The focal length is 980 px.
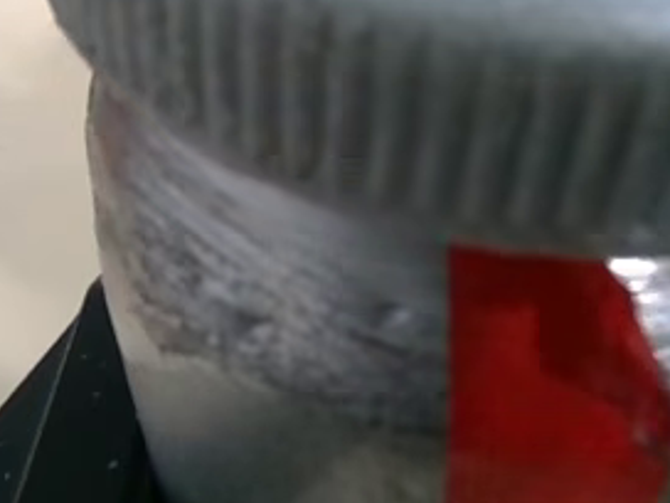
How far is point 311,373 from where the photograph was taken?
5.3cm

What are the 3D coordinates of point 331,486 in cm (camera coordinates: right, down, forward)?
(0.0, 1.3, 5.6)

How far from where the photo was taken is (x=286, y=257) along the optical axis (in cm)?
5.2

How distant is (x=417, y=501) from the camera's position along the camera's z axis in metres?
0.06

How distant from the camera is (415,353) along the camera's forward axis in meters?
0.05

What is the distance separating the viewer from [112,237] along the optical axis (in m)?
0.06

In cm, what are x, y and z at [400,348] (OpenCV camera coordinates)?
(0.3, 0.5, 5.2)

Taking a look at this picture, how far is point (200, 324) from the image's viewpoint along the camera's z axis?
0.181 ft

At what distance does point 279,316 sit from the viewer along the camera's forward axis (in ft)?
0.17

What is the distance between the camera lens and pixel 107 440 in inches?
2.59

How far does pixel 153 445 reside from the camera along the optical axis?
0.06 meters

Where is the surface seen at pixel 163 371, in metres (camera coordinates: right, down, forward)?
(-0.010, 0.007, 0.058)
